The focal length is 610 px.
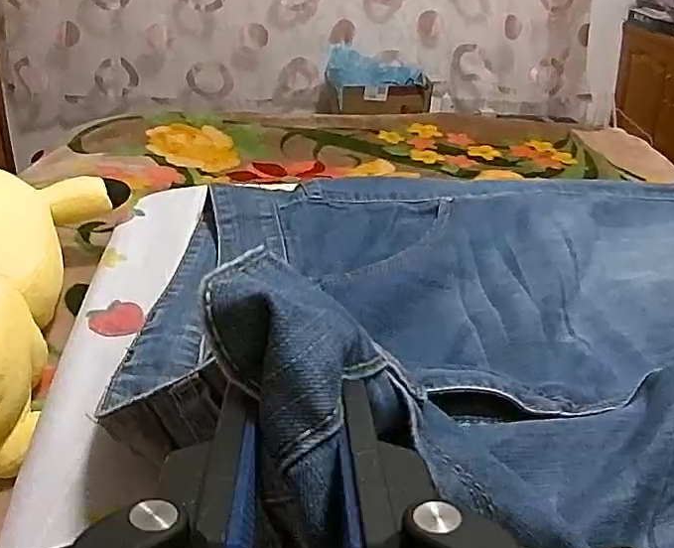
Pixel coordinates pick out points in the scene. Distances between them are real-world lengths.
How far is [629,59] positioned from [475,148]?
1.195 m

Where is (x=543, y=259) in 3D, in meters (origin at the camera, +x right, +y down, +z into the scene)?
(0.130, -0.008, 0.372)

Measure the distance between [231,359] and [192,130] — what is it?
48.34 inches

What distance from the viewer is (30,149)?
1968 mm

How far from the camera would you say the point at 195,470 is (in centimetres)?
8.7

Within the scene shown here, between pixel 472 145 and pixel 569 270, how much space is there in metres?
1.041

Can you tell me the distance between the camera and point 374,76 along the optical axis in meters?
1.921

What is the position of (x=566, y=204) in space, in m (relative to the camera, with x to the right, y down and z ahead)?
(0.171, -0.051, 0.434)

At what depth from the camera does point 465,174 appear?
121.0cm

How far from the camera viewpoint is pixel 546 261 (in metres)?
0.372

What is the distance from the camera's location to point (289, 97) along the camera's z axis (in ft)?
6.665

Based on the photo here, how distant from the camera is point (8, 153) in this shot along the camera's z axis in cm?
109.8

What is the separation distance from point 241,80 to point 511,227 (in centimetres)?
174.2

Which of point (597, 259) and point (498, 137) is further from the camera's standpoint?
point (498, 137)

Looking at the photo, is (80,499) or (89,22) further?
(89,22)

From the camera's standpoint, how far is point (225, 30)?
74.17 inches
